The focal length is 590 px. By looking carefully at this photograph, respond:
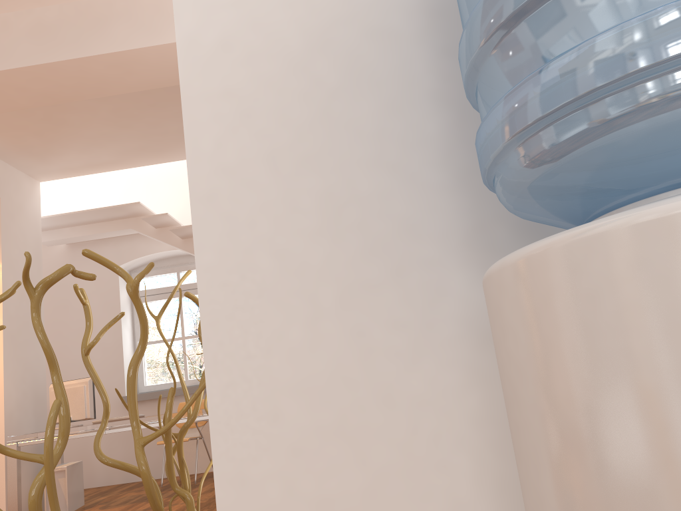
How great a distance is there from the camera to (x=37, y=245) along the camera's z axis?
6.25m

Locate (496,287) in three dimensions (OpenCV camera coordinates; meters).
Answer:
(0.13, 0.03, 0.50)

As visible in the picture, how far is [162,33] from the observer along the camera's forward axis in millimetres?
3670

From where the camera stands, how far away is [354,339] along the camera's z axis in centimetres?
78

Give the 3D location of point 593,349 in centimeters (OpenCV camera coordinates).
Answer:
(17, 6, 40)

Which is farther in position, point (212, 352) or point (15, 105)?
point (15, 105)

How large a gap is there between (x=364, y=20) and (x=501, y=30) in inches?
16.5

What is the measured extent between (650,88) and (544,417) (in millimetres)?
247

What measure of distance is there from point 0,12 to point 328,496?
13.6 ft

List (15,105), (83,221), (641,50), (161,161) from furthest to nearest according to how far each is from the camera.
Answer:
1. (83,221)
2. (161,161)
3. (15,105)
4. (641,50)

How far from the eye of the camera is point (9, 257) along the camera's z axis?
225 inches

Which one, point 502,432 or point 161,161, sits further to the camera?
point 161,161

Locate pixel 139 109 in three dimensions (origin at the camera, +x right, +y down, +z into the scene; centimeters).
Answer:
(-178, -129, 522)

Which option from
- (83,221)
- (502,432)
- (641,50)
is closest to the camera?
(641,50)

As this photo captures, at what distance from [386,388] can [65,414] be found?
0.50 metres

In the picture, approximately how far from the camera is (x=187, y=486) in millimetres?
1053

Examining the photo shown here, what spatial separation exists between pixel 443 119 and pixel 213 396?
0.50 m

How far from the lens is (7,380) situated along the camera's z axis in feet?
17.8

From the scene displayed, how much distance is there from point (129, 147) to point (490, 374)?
19.0 ft

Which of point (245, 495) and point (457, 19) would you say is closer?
point (245, 495)

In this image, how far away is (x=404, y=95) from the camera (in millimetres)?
849

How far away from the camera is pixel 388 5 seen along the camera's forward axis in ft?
2.88

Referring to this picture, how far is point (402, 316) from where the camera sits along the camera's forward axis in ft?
2.57
